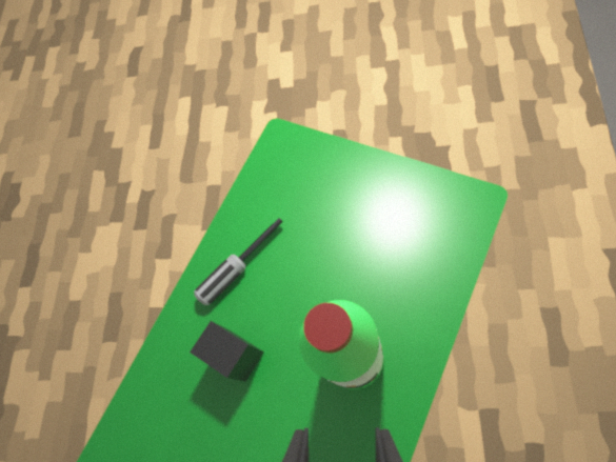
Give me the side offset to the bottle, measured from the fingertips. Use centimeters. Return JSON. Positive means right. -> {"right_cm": -0.4}
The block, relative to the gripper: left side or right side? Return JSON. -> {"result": "left"}
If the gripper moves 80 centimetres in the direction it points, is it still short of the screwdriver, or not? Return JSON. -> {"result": false}
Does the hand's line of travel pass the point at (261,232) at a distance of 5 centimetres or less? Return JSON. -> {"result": false}
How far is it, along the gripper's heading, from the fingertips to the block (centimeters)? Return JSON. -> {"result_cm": 26.7}
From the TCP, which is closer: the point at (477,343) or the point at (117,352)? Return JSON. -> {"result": "point at (477,343)"}
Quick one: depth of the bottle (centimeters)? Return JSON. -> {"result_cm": 27.1}
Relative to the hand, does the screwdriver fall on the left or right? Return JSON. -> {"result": "left"}
